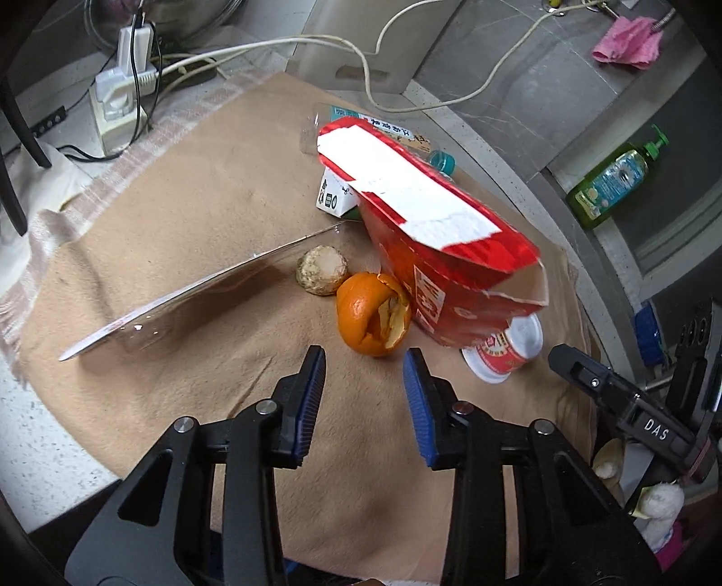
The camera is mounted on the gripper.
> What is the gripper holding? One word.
Nothing
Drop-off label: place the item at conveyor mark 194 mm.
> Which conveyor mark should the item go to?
The item should go to the 194 mm mark.
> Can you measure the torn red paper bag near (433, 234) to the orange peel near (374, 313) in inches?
About 3.8 in.
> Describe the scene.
A black gripper reaches over a brown cloth holding an orange peel, a round beige scrap, a red and white package, a clear plastic item and other discarded containers. White cables and a power strip lie near the top left, and a green pump bottle stands on the right.
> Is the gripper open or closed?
Open
